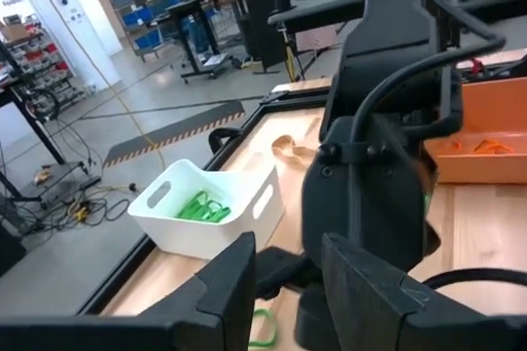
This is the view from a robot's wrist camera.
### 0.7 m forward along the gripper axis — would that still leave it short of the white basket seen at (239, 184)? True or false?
false

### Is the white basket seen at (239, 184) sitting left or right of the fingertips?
left

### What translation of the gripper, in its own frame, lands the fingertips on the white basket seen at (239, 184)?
left: 0.042 m, down: 0.116 m, forward: 0.393 m

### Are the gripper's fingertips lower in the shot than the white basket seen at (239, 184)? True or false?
true

